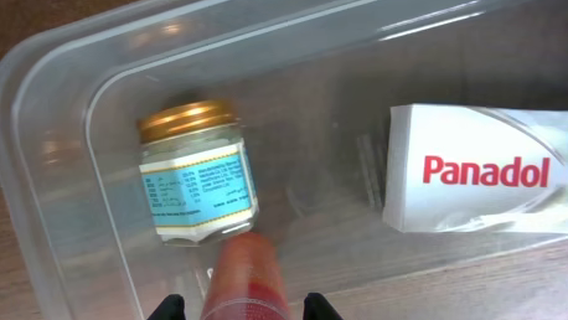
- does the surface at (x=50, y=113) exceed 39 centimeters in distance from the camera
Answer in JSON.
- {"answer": false}
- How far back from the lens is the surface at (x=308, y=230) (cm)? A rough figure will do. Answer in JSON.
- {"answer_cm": 19}
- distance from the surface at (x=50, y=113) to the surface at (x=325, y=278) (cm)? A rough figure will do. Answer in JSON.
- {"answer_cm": 16}
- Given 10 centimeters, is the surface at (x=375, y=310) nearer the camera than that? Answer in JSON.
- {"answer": false}
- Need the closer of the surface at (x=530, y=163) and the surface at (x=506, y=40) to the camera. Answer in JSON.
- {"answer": "surface at (x=530, y=163)"}
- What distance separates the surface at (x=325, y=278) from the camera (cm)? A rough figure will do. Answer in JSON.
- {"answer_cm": 20}
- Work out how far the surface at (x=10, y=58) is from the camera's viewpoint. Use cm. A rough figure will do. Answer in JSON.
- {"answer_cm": 18}
